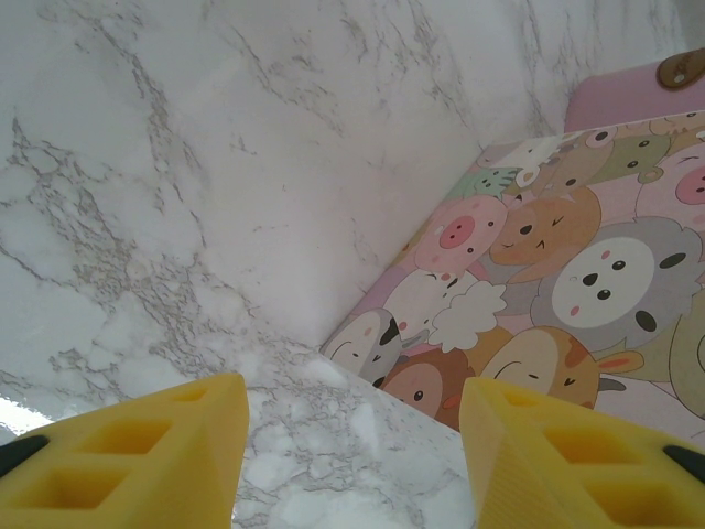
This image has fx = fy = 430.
camera depth of the bag located at x=551, y=287 (mm): 199
the table located at x=165, y=164 to the spot at x=75, y=310 straight line (mm): 80
the table located at x=165, y=164 camera range (mm): 211
